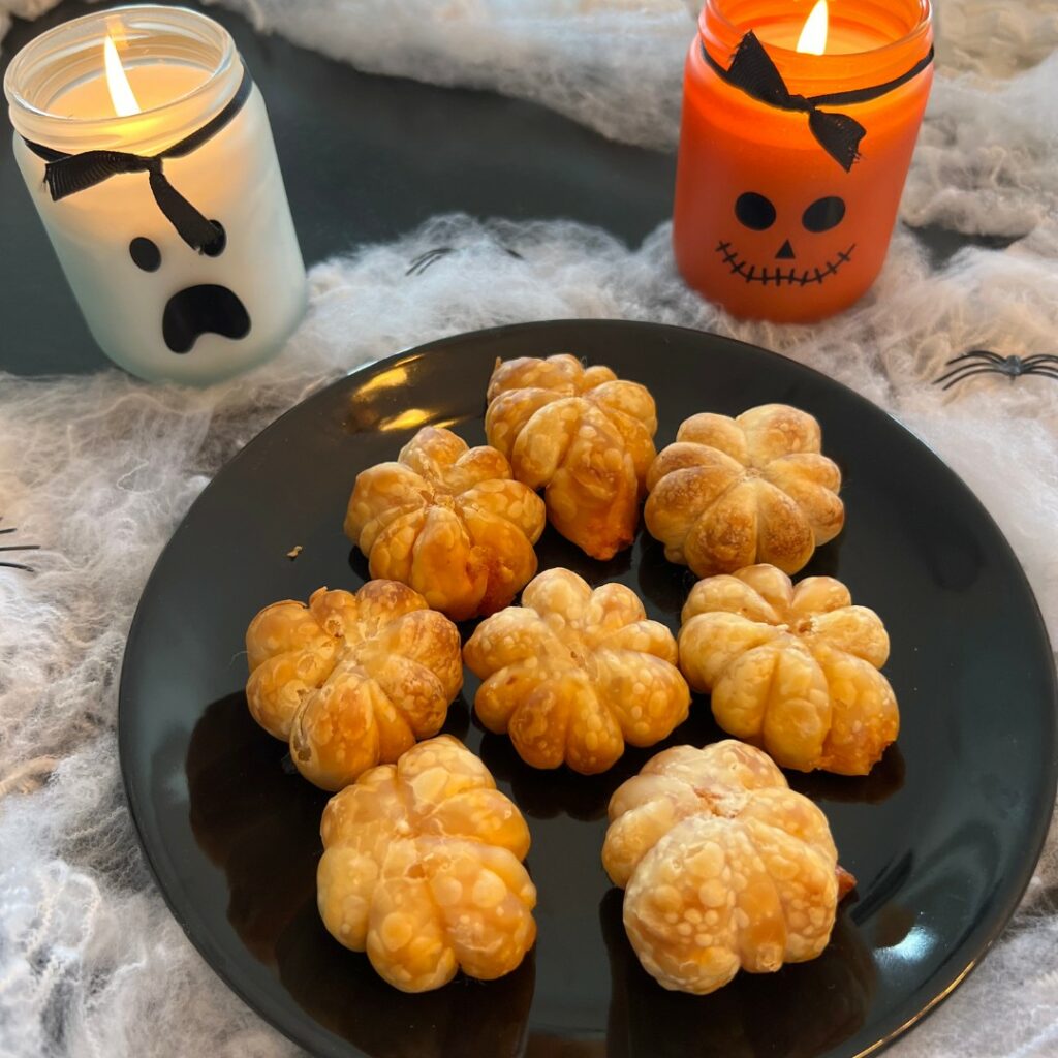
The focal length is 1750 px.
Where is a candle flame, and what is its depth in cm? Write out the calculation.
Pixel: (119, 82)
Opposite edges: (106, 36), (128, 116)
Apparent span = √((128 − 106)² + (116 − 36)²) = 83 px
Physical span ≈ 2.4 cm
Depth = focal length × physical span / apparent span = 1750 × 2.4 / 83 = 50.6 cm
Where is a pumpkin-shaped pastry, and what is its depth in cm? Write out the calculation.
Pixel: (429, 869)
Opposite edges: (399, 760), (454, 974)
Apparent span = √((454 − 399)² + (974 − 760)²) = 221 px
Physical span ≈ 5.2 cm
Depth = focal length × physical span / apparent span = 1750 × 5.2 / 221 = 41.2 cm
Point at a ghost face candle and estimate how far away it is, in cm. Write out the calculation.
Pixel: (160, 190)
Opposite edges: (90, 16), (229, 375)
Apparent span = √((229 − 90)² + (375 − 16)²) = 385 px
Physical span ≈ 11.5 cm
Depth = focal length × physical span / apparent span = 1750 × 11.5 / 385 = 52.3 cm
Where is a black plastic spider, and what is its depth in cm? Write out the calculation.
Pixel: (444, 253)
Opposite edges: (411, 262), (516, 250)
Apparent span = √((516 − 411)² + (262 − 250)²) = 106 px
Physical span ≈ 3.6 cm
Depth = focal length × physical span / apparent span = 1750 × 3.6 / 106 = 59.4 cm
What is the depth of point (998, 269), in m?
0.58
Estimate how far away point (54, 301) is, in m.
0.60
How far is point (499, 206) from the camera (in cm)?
63.0
